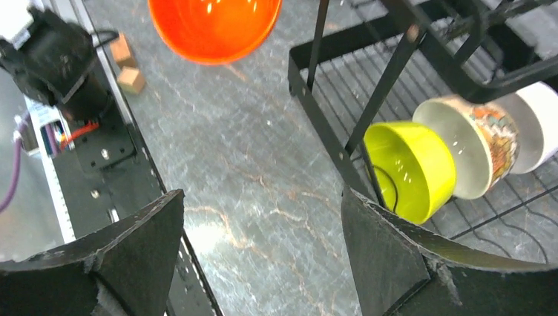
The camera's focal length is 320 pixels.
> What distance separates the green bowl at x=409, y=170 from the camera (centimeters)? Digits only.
36.8
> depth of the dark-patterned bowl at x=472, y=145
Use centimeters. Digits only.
31.0
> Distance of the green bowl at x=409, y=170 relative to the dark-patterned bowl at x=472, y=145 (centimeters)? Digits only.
7.3
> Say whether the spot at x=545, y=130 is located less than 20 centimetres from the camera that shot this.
no
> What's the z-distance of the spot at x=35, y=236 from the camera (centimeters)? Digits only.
37.1
